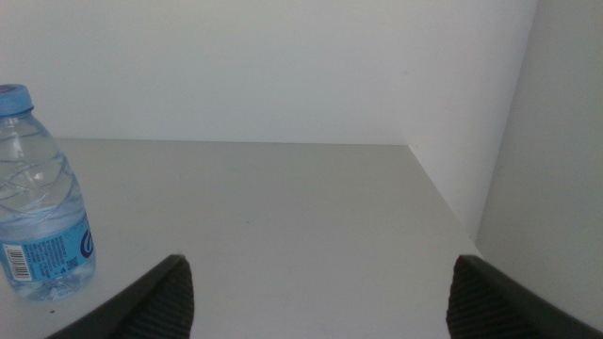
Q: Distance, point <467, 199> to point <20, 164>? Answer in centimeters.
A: 65.6 centimeters.
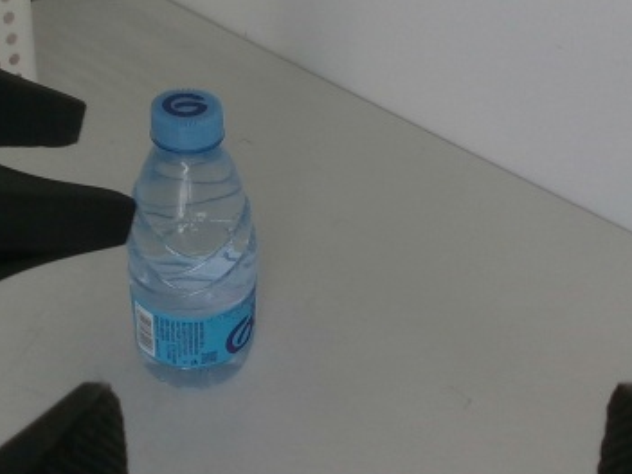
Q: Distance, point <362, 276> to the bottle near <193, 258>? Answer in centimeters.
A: 17.4 centimeters.
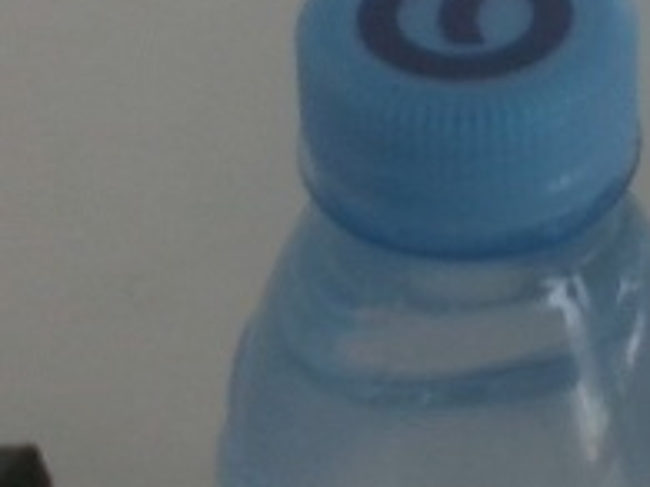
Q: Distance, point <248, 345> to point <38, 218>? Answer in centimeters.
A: 7.0 centimeters.
